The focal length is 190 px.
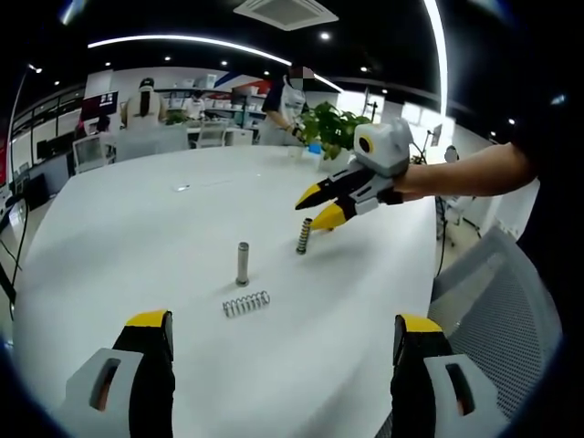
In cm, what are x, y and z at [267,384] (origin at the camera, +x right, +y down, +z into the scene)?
(-1.9, 13.6, 12.4)

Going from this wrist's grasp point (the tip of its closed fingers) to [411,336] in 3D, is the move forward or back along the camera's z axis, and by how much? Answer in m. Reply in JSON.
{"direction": "back", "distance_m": 0.044}

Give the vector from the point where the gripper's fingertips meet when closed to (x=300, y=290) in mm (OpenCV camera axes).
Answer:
(10, 21, 115)

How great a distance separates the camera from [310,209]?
0.448 meters

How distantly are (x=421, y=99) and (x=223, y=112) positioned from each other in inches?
205.83

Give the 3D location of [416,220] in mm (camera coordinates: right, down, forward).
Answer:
(409, -20, 525)

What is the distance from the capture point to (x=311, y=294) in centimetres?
22.8

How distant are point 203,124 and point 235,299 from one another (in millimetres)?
2945

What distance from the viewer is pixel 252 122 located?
171.15 inches

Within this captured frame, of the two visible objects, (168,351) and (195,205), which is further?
(195,205)

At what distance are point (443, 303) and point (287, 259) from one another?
30.0 centimetres

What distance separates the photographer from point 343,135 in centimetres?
75.4

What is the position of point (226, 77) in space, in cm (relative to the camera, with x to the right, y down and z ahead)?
(-168.5, -400.8, 382.4)

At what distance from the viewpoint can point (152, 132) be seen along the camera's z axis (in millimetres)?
797

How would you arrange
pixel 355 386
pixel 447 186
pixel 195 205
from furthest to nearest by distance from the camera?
pixel 195 205 → pixel 447 186 → pixel 355 386

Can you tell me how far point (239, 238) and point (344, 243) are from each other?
186mm

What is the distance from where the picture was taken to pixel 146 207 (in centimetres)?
33.8

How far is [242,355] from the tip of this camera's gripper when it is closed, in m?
0.082

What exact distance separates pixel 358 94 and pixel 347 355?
6043 millimetres

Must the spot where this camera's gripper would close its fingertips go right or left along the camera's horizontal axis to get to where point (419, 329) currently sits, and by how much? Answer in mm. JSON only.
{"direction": "right", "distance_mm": 67}

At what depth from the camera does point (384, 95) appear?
3938 mm

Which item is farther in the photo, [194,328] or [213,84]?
[213,84]

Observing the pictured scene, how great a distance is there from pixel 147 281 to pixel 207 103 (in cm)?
522.7

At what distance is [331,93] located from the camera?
476.0cm

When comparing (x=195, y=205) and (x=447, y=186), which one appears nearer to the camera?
(x=447, y=186)

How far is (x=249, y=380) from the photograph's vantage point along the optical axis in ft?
0.408

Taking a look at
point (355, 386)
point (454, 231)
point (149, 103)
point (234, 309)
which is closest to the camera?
point (355, 386)
